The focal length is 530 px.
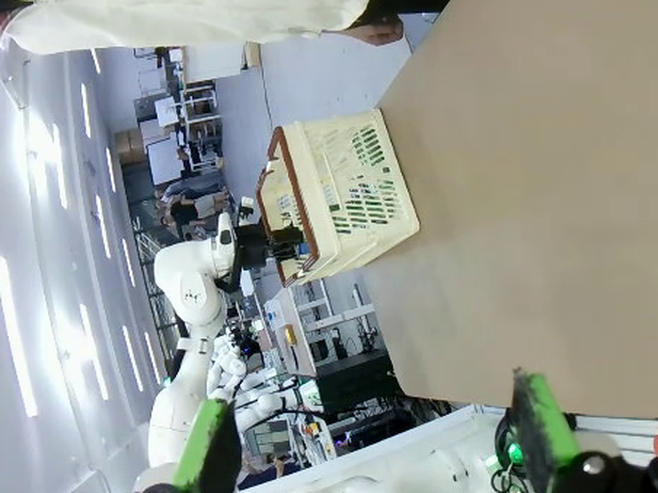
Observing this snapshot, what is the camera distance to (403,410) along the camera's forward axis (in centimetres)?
346.8

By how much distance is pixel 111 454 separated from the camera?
13.799ft

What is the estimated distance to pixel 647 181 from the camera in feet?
1.482

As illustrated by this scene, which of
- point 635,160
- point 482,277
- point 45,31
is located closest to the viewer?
point 635,160

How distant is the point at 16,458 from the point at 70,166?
10.695ft

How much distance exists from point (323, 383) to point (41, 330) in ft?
7.390

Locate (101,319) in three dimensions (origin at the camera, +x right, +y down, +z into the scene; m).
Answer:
(-2.294, 0.714, 4.937)

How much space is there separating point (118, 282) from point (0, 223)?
2210 millimetres

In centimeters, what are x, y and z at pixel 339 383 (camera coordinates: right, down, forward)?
(5.8, 82.9, 313.3)

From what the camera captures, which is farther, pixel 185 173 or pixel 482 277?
pixel 185 173

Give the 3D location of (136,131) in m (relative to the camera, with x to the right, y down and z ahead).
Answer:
(-2.165, -1.271, 5.543)

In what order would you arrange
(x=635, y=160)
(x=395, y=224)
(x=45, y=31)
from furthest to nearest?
(x=395, y=224)
(x=45, y=31)
(x=635, y=160)

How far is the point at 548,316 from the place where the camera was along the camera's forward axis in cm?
65.9

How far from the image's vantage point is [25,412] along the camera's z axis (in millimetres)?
2893

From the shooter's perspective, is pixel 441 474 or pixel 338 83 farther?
pixel 338 83

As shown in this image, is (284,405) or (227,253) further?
(284,405)

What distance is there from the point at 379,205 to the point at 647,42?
1.923ft

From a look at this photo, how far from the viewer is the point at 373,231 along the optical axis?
3.033ft

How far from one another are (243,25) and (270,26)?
39 mm

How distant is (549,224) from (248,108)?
5.047 metres

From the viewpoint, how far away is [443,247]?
2.907 ft

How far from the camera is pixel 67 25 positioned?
642mm

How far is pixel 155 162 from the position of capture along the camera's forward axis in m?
5.441
